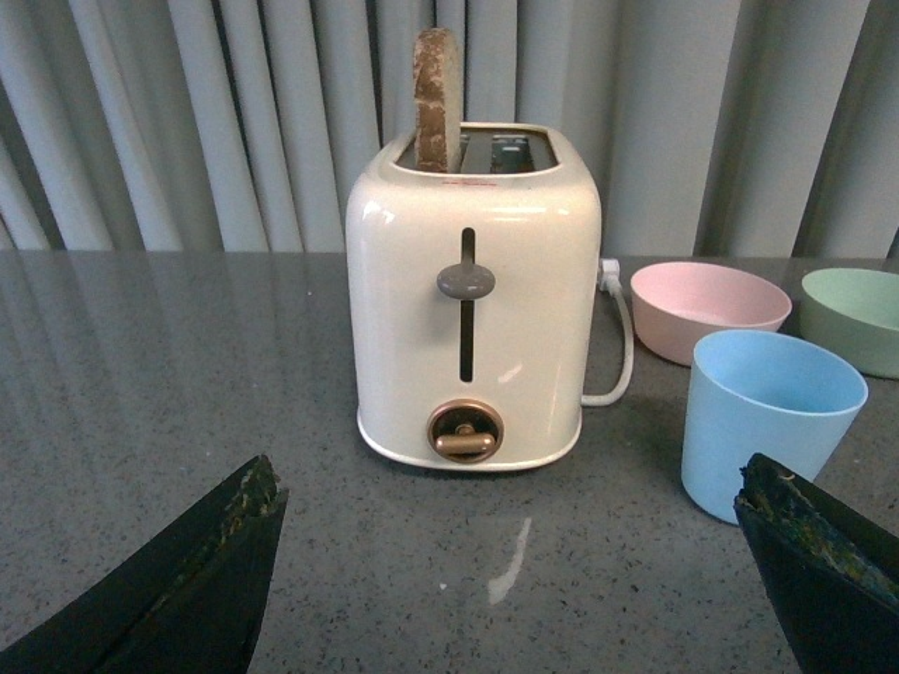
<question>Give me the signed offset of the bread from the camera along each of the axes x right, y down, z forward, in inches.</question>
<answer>-0.3, -5.7, 11.5</answer>
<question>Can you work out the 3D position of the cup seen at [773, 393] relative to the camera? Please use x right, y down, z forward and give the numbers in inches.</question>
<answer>6.9, 1.0, 11.8</answer>
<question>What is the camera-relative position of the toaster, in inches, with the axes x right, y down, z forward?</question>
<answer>0.4, -1.4, 9.5</answer>
